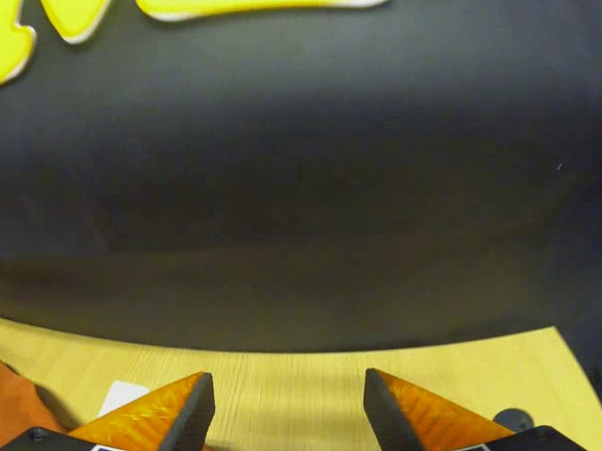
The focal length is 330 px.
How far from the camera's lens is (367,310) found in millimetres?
304

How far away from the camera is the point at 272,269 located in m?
0.28

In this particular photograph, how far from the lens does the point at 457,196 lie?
239mm

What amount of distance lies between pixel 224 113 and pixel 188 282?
6.94 inches

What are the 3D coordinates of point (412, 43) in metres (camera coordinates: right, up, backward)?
(0.076, 0.142, -0.179)

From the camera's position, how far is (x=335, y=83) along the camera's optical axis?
19.8 centimetres

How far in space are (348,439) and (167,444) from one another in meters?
0.22

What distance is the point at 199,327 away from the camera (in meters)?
0.32

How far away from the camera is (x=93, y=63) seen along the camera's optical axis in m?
0.18

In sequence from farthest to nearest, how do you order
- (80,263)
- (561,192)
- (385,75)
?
(80,263) → (561,192) → (385,75)

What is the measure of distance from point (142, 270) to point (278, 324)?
0.15 m

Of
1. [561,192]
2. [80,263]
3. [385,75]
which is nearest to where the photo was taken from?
[385,75]

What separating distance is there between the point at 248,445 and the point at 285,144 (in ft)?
0.92

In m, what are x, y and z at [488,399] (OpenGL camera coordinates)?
(0.197, -0.196, -0.245)

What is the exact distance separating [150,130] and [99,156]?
0.175ft

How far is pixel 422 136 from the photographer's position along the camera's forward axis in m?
0.21

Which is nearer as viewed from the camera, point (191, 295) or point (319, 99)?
point (319, 99)

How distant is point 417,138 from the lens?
216 millimetres

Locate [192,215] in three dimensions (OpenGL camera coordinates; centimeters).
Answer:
(-8.7, 1.0, -25.0)

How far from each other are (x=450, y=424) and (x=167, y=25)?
0.29m

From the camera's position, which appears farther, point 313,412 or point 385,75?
point 313,412

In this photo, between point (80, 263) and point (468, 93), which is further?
point (80, 263)

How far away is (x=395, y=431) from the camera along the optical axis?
0.09 meters
